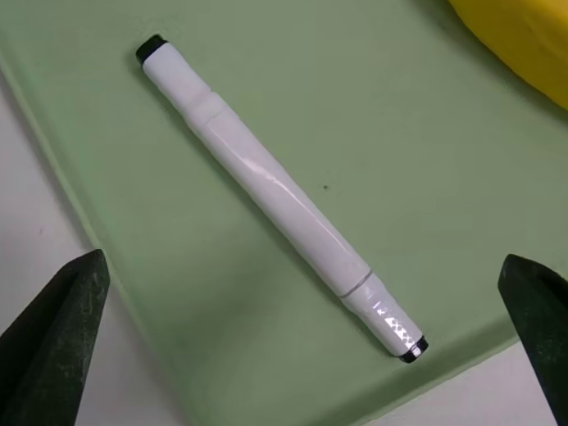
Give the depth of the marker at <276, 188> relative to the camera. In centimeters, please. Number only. 19.5
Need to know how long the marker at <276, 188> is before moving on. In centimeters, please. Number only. 15.6
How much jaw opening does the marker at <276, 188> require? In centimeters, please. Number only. 1.6
